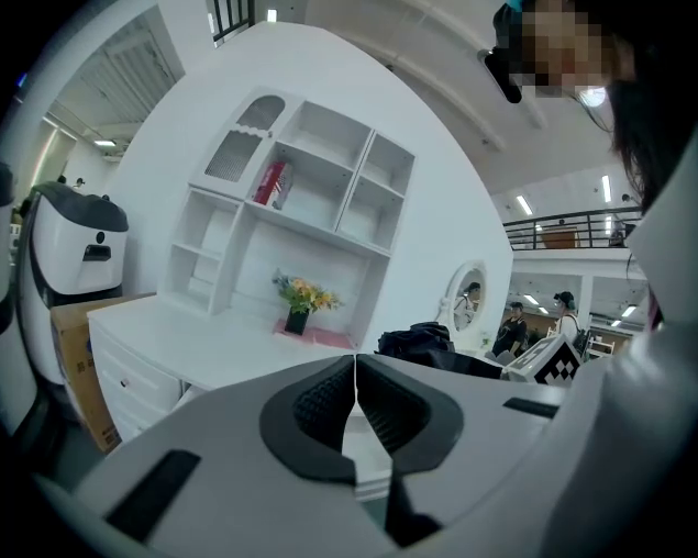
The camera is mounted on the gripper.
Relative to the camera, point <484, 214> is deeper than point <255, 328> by seventy centimetres.
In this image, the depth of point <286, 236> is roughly eighty-six centimetres.
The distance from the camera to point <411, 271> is one hundred eleven centimetres.
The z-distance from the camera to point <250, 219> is seventy centimetres.
